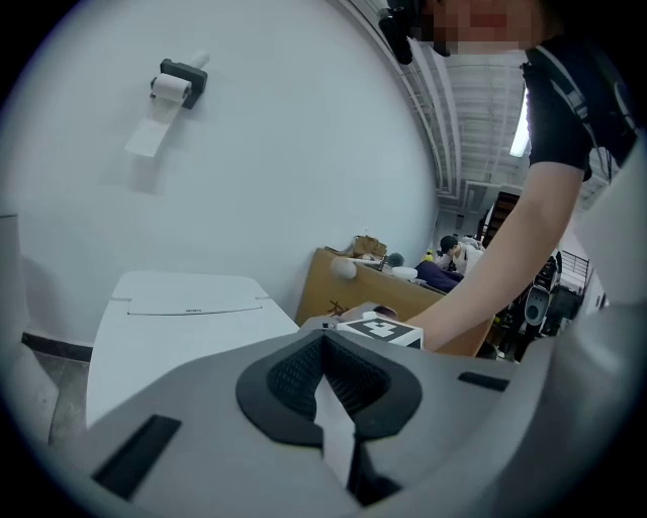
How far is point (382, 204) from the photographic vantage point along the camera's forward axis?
3.905 feet

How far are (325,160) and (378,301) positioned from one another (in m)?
0.692

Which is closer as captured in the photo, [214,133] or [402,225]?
[214,133]

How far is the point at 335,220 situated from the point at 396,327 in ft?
2.522

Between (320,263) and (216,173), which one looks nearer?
(216,173)

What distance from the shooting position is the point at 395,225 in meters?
1.482

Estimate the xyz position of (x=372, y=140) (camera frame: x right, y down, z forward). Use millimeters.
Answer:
(337, -822, 884)

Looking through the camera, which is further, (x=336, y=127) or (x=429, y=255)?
(x=429, y=255)

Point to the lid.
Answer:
[171, 325]

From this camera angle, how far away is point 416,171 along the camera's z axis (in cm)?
160.0

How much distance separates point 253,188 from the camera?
0.504 metres

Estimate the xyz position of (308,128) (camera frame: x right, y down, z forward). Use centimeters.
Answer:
(-7.0, -58.2, 56.7)

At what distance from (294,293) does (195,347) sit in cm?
62.2

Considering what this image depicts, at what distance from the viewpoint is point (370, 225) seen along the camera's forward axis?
1.131m

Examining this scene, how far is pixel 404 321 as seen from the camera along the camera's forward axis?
447 millimetres

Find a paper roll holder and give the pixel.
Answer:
[178,83]

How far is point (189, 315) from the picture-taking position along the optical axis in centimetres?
22.7

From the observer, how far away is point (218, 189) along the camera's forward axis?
16.76 inches

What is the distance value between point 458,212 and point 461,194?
0.797m
